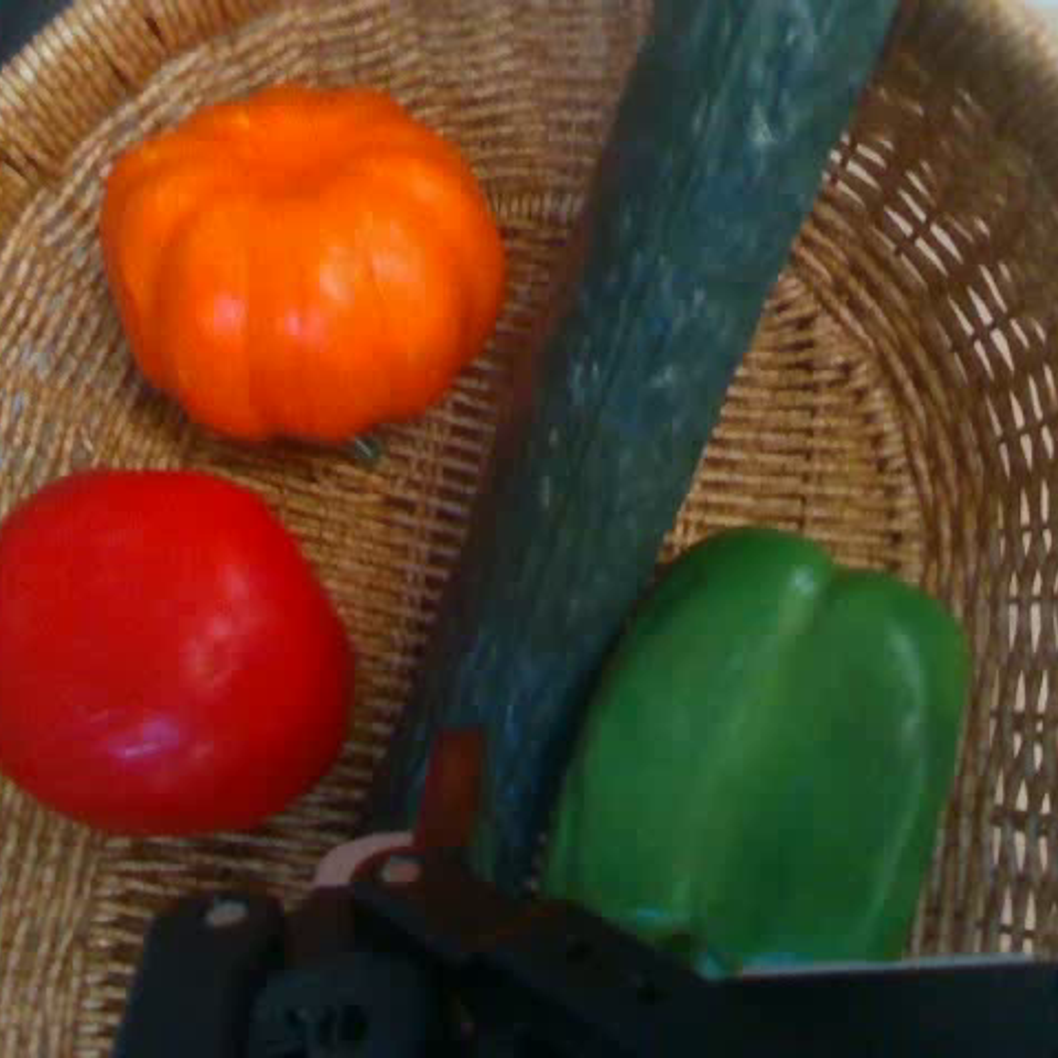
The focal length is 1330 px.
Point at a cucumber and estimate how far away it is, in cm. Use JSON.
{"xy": [642, 419], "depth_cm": 23.8}
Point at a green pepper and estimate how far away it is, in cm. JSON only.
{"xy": [765, 737], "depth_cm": 22.6}
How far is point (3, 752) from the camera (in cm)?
24.4
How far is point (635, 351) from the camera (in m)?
0.236
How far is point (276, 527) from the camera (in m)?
0.263
